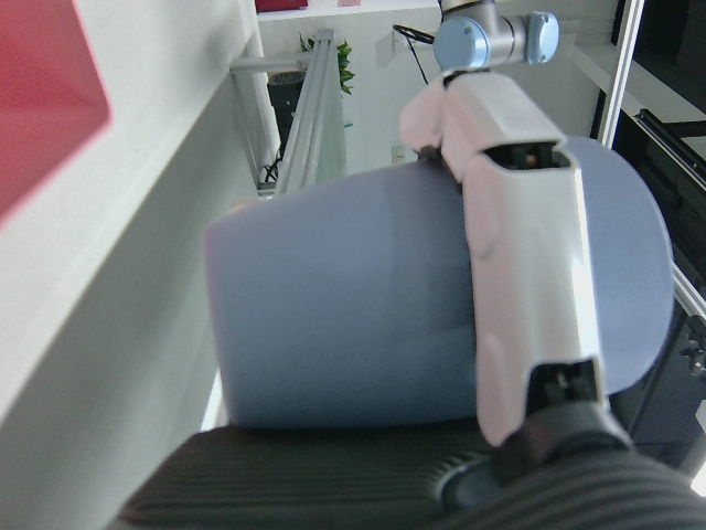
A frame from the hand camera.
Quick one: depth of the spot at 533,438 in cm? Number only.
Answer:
7.0
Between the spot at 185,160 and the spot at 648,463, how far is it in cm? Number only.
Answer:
72.2
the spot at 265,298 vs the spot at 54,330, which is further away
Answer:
spot at 54,330
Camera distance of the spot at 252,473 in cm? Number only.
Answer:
8.5
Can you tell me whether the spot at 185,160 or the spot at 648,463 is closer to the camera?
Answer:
spot at 648,463
